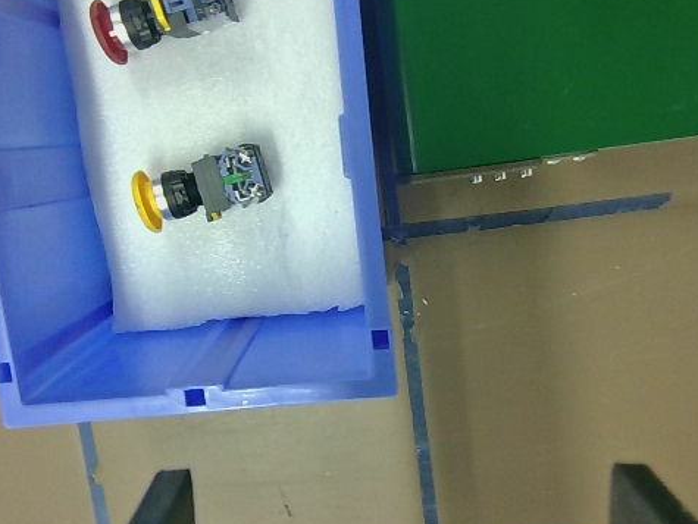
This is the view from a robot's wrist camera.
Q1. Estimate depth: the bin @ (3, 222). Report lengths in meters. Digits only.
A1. 0.348

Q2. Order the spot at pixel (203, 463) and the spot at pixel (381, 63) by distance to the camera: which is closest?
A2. spot at pixel (381, 63)

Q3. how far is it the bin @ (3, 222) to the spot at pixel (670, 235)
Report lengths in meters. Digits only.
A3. 0.404

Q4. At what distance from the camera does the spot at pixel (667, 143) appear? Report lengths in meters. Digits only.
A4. 0.437

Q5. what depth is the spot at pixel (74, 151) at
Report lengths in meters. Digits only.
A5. 0.418

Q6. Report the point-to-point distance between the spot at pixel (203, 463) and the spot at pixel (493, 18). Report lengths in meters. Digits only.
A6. 0.353

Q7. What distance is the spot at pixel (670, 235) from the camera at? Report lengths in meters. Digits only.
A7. 0.450

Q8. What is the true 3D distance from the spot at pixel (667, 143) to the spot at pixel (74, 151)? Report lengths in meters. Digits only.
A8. 0.377

